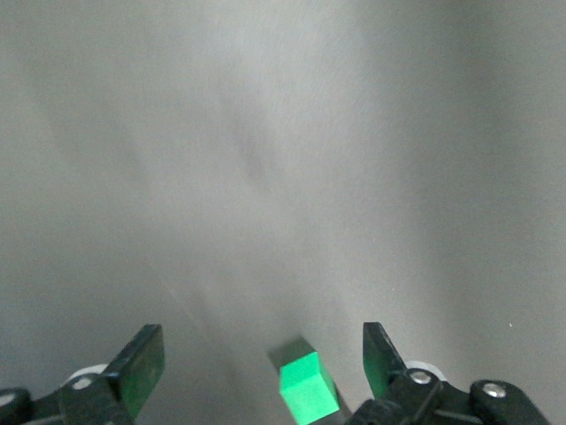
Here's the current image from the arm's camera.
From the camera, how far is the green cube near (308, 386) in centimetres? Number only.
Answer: 26.9
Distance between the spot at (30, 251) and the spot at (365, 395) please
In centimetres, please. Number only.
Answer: 31.5
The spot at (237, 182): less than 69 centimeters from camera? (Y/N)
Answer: Y
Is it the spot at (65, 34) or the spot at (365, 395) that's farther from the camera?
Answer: spot at (365, 395)
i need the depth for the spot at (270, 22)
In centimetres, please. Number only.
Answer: 25.9
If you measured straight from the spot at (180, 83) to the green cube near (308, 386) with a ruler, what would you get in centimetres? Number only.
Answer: 25.7
